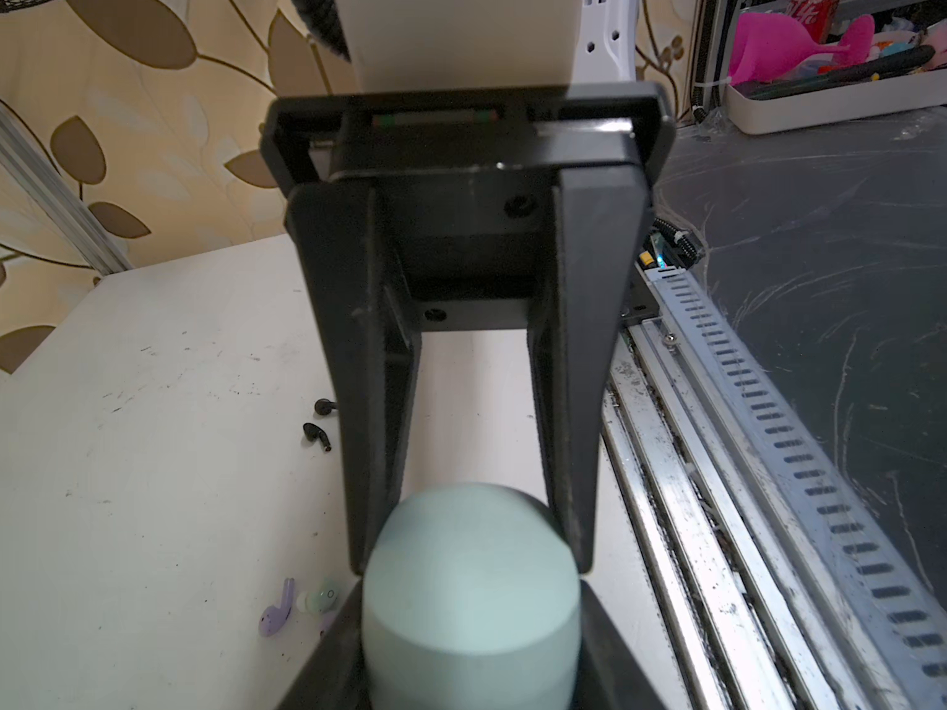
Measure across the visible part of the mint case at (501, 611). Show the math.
True size ≈ 3.8 cm
Opposite edges: (361, 611), (580, 611)
Apparent size = 580 − 361 = 219 px
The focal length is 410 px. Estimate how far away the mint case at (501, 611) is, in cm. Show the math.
Distance = focal length × true size ÷ apparent size = 410 × 3.8 ÷ 219 = 7.1 cm
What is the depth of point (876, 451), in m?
0.264
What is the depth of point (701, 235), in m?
0.449
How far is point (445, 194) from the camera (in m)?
0.097
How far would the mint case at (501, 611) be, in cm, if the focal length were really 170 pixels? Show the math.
Distance = focal length × true size ÷ apparent size = 170 × 3.8 ÷ 219 = 2.9 cm
